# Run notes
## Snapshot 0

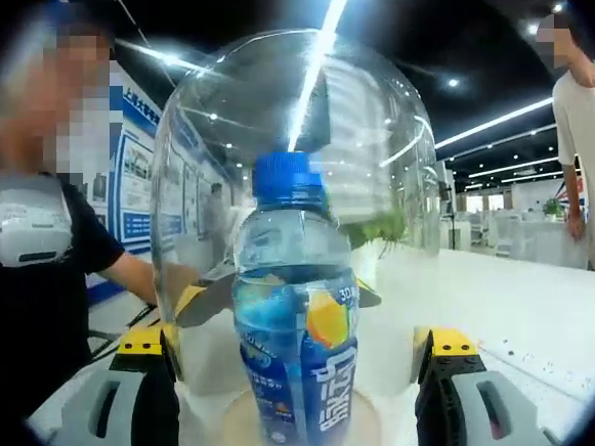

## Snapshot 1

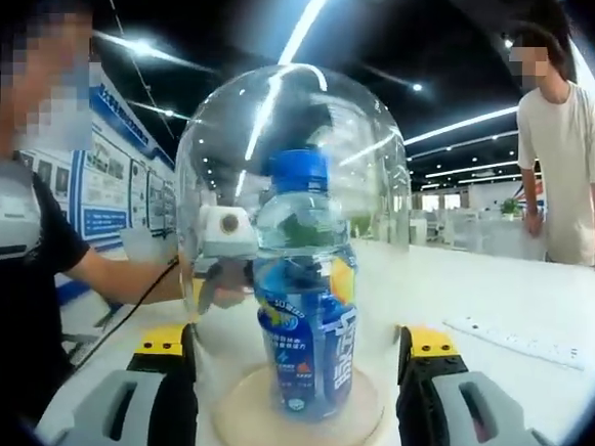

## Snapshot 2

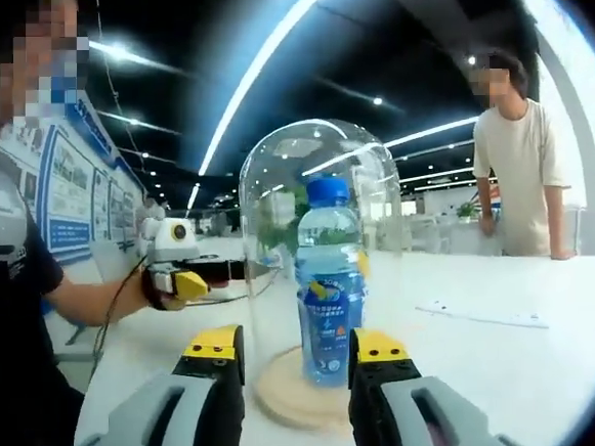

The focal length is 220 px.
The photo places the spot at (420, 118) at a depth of 3.07 m.
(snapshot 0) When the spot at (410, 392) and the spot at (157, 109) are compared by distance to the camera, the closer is the spot at (410, 392).
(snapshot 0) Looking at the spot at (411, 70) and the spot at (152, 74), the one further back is the spot at (411, 70).
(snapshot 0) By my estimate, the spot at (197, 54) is 1.77 m from the camera.
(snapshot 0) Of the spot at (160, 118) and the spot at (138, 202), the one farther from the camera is the spot at (160, 118).
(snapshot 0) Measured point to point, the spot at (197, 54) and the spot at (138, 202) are 1.85 m apart.
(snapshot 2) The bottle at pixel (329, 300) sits 0.17 m from the camera.
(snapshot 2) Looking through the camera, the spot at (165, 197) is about 5.27 m away.
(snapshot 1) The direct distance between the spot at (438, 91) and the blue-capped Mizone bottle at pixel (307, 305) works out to 3.67 m.
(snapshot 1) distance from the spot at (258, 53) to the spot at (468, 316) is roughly 2.93 m
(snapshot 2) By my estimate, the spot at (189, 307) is 0.46 m from the camera.
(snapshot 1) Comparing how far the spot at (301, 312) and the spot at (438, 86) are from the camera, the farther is the spot at (438, 86).
